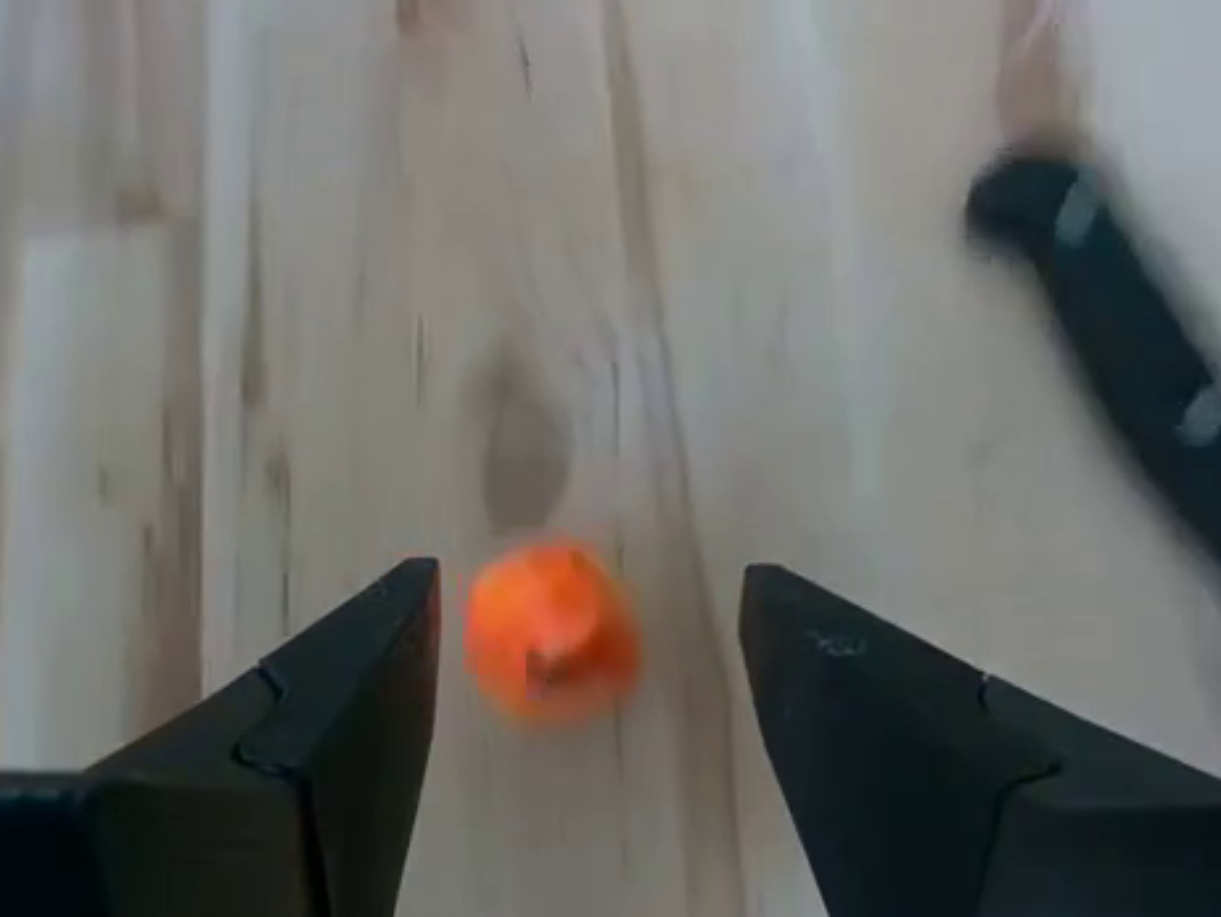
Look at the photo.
Distance of the tiny orange-red fruit from the lens, in centimeters? Tell me briefly. -> Estimated at 13.0cm.
Is the width of the tiny orange-red fruit above 1cm? -> yes
